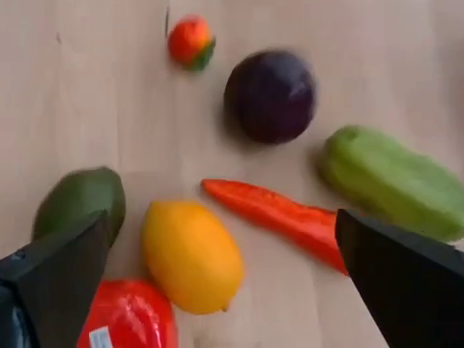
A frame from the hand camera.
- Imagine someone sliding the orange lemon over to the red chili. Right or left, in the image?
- right
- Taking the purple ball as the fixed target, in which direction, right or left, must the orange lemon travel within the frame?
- right
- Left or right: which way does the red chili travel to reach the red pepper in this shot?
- left
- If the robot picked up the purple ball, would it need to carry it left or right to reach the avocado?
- left
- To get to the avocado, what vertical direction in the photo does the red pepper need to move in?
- up
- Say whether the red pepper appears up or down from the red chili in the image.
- down
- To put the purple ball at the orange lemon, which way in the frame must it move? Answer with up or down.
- down
